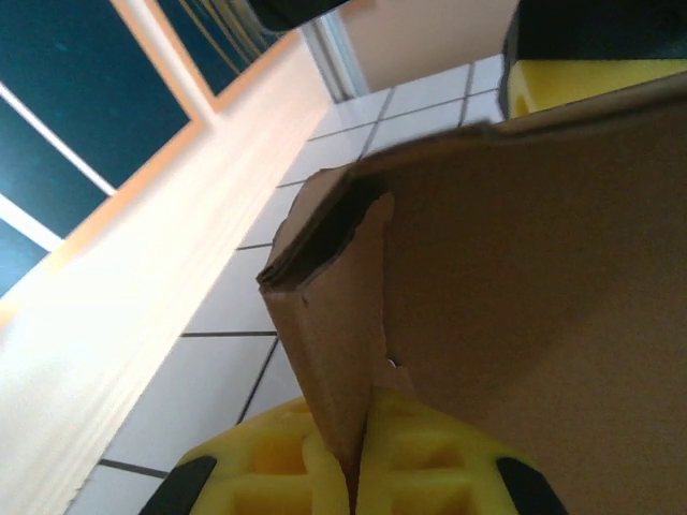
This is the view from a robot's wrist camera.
At what distance from the camera does the surface at 413,41 appear, in mm? Roughly is fine. Answer: About 543 millimetres.
Which one is farther, camera-wise: the surface at 169,189 or the surface at 393,62? Answer: The surface at 393,62.
depth check: the surface at 172,431 beyond the surface at 567,180? Return a boolean. Answer: True
Can you tell how far the surface at 244,210 is from the camera, in mm? Roughly is fine. Answer: About 416 millimetres.
